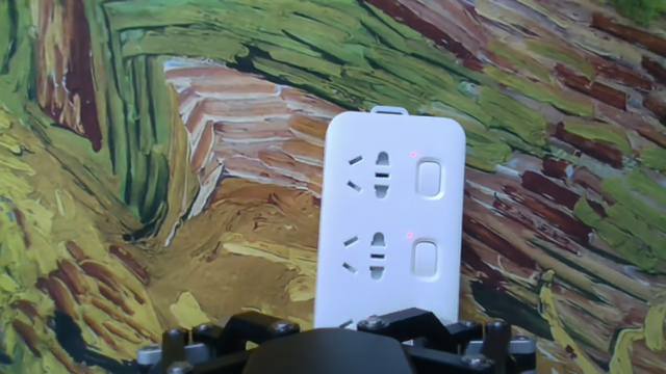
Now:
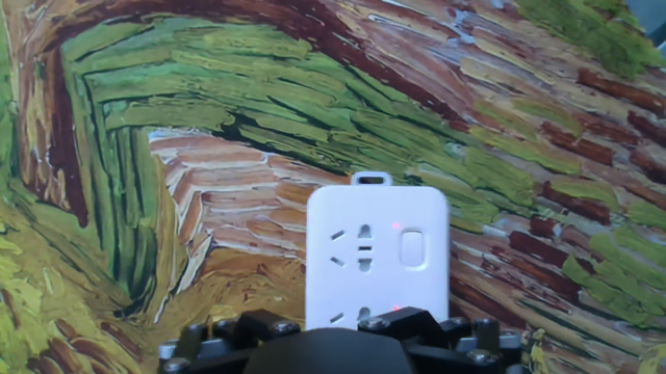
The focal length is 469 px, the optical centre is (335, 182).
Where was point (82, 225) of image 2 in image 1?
[96, 150]
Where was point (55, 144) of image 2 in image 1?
[72, 70]
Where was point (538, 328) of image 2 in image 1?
[548, 269]
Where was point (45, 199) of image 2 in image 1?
[60, 123]
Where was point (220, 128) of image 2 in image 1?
[233, 59]
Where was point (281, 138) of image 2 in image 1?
[294, 71]
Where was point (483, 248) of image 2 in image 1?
[495, 187]
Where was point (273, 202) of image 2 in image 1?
[285, 133]
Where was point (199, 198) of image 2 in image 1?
[211, 128]
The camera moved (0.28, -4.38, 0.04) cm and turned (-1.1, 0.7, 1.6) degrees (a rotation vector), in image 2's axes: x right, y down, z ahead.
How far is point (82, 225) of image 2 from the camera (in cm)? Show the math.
Match in image 1: (96, 150)
Lens distortion: small
Without the rotation = (96, 150) rotated by (1.1, -0.7, -1.6) degrees = (87, 148)
Parallax in y = 148 - 225 = -77 px
Pixels from centre = 148 - 182 = -34 px
Depth = (focal length × move down - pixels from centre × move ahead) / parallax = (469 × (-4.38) - (-34) × 0.04) / (-77) = (-2054.22 - (-1.36)) / (-77) = -2052.86 / (-77) = 26.7 cm
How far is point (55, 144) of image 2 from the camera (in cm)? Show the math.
Match in image 1: (72, 70)
Lens distortion: small
Without the rotation = (72, 70) rotated by (1.1, -0.7, -1.6) degrees = (60, 67)
Parallax in y = 67 - 144 = -77 px
Pixels from centre = 67 - 182 = -115 px
Depth = (focal length × move down - pixels from centre × move ahead) / parallax = (469 × (-4.38) - (-115) × 0.04) / (-77) = (-2054.22 - (-4.6)) / (-77) = -2049.62 / (-77) = 26.6 cm
